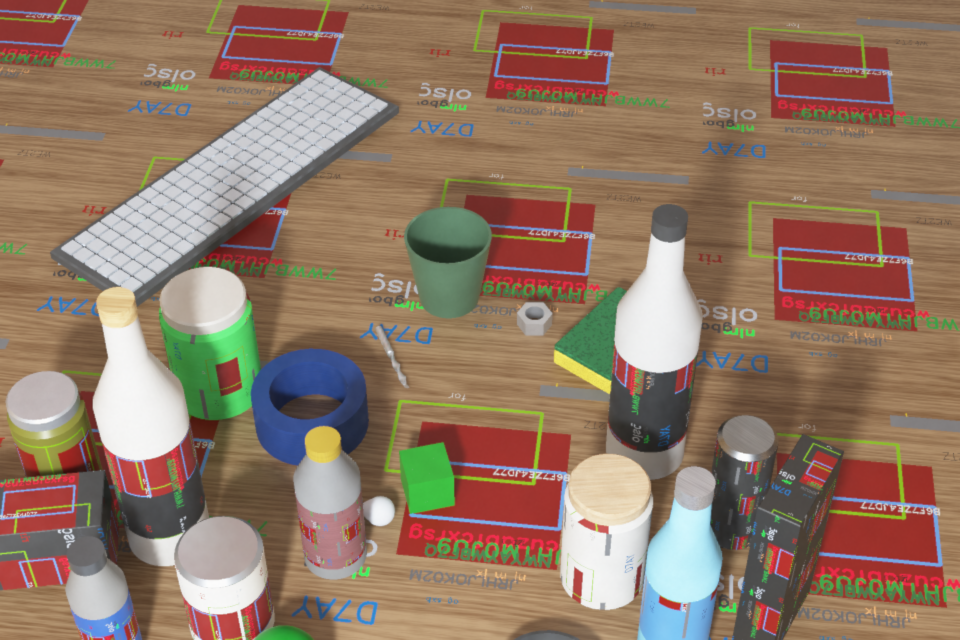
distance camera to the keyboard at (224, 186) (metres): 1.79
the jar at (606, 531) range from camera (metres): 1.31
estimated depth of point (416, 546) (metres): 1.45
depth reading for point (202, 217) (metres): 1.75
